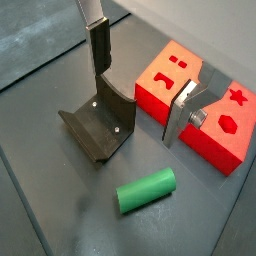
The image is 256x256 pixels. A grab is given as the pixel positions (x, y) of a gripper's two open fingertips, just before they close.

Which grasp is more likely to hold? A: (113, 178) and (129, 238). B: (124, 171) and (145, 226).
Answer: B

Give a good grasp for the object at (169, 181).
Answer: [[140, 174], [151, 212]]

